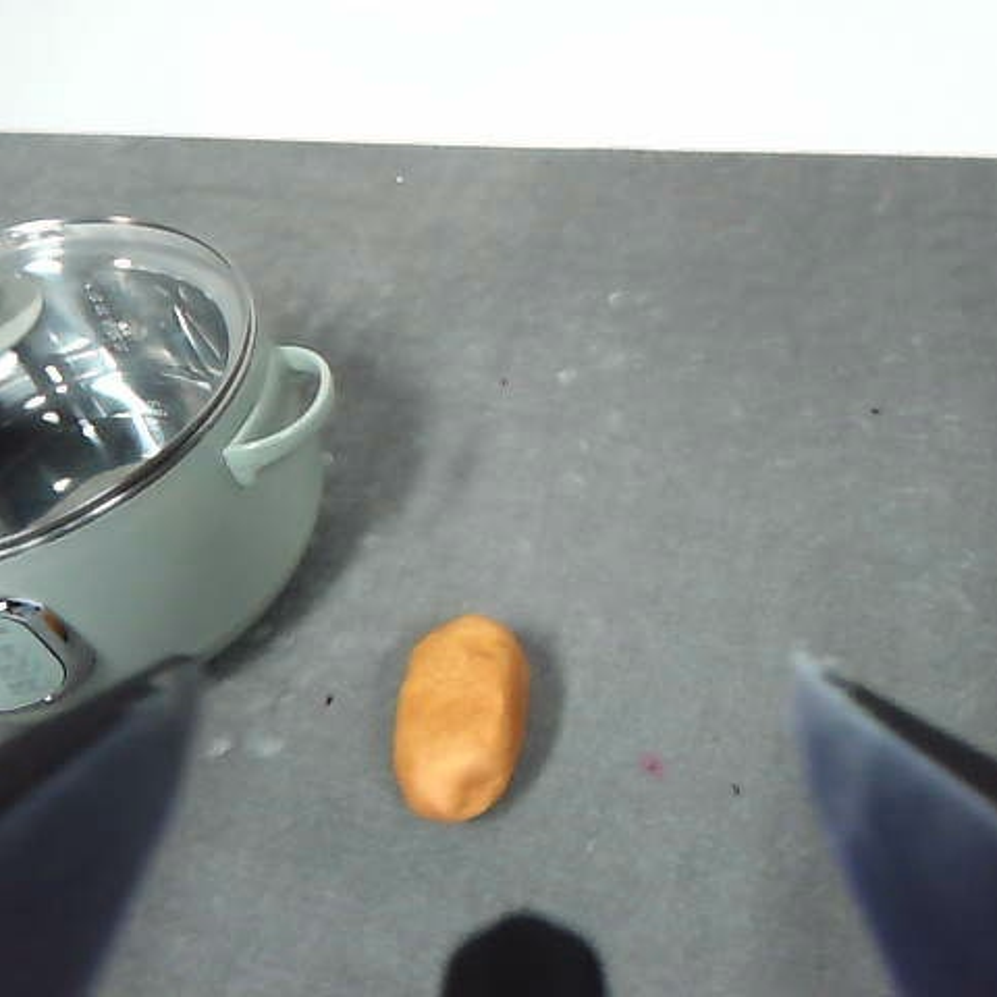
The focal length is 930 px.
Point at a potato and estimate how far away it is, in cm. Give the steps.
Position in the image: (462, 707)
Edges: (450, 822), (471, 615)
Size in pixels = sqrt((471 - 450)^2 + (822 - 615)^2) = 208 px
Physical size ≈ 8.7 cm
Distance from the camera = focal length * physical size / size in pixels = 930 * 8.7 / 208 = 38.9 cm
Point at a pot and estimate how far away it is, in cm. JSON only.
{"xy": [77, 451], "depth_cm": 53.7}
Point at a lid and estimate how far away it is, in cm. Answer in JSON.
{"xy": [28, 368], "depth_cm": 50.8}
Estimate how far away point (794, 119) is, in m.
0.71
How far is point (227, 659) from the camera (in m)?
0.48
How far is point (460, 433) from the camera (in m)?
0.57
